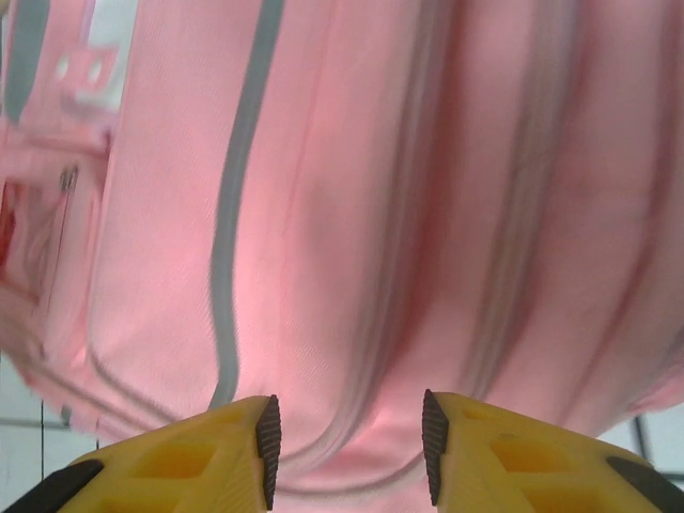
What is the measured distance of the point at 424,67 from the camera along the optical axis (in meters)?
0.109

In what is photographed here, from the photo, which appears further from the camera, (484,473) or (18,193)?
(18,193)

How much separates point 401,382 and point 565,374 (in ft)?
0.154

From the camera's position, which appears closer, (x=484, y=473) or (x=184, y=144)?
(x=484, y=473)

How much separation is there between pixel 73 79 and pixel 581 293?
0.860ft

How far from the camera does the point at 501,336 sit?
120 millimetres

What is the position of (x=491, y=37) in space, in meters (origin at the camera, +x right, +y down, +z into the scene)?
(0.039, -0.058, 0.109)

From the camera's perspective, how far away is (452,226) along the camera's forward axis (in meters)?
0.118

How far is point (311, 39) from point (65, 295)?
0.176m

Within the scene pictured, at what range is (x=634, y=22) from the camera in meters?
0.105

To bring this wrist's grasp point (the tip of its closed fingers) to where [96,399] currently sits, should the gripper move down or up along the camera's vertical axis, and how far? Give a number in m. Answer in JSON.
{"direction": "down", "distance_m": 0.035}

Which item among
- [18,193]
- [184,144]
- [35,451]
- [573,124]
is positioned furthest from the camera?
[35,451]

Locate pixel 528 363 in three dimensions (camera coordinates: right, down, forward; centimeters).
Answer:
(5.4, 3.0, 12.2)

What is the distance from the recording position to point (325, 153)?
4.62 inches

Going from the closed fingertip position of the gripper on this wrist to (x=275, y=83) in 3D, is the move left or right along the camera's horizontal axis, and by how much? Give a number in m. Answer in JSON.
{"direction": "left", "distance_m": 0.022}

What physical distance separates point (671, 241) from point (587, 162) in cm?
2.9

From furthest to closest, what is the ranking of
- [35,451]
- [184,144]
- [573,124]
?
[35,451], [184,144], [573,124]

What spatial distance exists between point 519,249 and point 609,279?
25mm

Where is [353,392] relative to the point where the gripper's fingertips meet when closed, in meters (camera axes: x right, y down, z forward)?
(0.001, 0.004, 0.030)

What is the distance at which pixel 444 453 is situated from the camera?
0.250 feet

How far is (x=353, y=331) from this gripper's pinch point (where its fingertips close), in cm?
3.0

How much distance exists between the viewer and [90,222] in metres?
0.201

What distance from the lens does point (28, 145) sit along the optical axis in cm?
25.5

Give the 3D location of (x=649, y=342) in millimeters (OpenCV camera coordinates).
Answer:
(84, 22, 114)

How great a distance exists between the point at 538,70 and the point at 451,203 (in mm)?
40

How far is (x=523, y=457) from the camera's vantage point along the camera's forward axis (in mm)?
70
